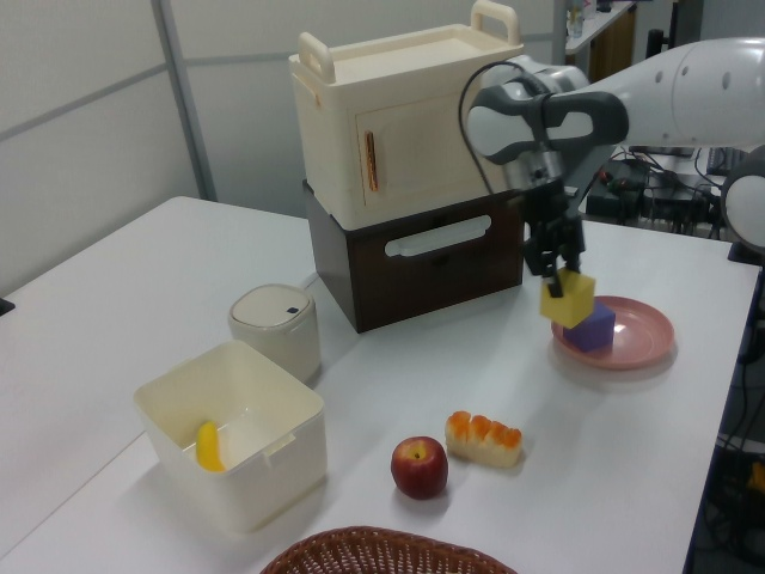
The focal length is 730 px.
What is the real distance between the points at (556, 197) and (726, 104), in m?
0.39
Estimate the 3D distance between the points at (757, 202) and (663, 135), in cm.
17.1
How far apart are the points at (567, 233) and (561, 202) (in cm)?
5.8
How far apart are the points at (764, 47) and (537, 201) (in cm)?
42.7
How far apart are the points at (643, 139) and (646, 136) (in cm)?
0.5
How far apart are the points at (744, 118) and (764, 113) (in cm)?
1.9
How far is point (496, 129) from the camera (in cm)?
92.8
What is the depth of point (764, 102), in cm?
67.0
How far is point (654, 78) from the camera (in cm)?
76.4
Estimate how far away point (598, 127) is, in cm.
80.7
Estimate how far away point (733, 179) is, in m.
0.66
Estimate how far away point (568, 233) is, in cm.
111.6
